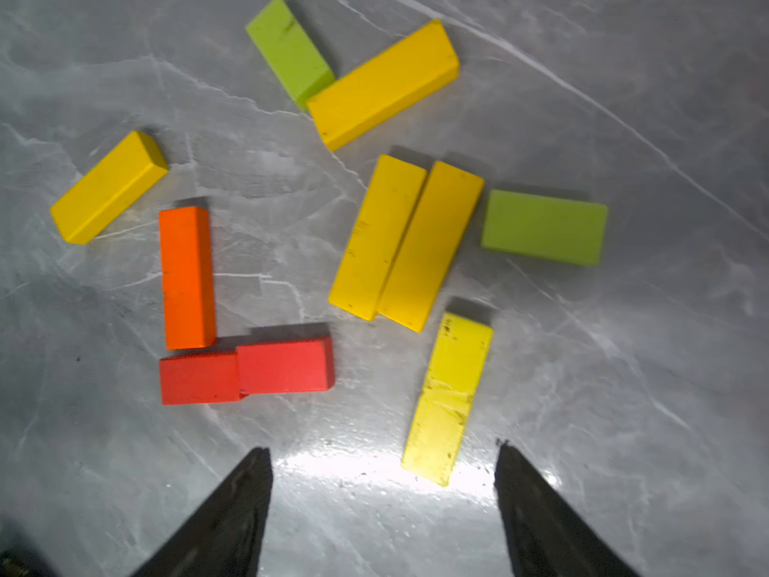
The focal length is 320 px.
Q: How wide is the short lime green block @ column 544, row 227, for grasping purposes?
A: 0.03 m
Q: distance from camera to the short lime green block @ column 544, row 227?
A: 0.18 m
